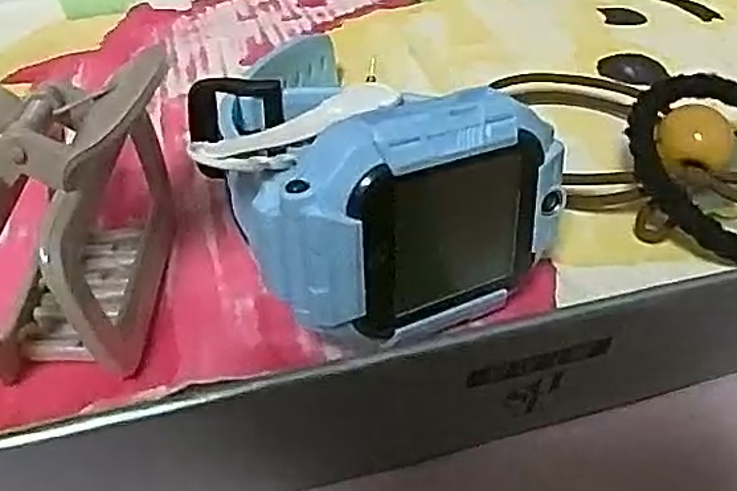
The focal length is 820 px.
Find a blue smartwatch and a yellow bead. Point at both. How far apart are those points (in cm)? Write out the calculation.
Blue smartwatch: pixel (390, 215), depth ≈ 12.7 cm
Yellow bead: pixel (692, 131), depth ≈ 16.6 cm
Gap in the image plane ≈ 6.8 cm
Depth gap = 16.6 − 12.7 = 3.9 cm
Distance = √(gap in the image plane² + depth gap²) = √(6.8² + 3.9²) = 7.8 cm
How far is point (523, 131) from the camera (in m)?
0.134
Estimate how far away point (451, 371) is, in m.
0.117
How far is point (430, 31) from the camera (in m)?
0.238
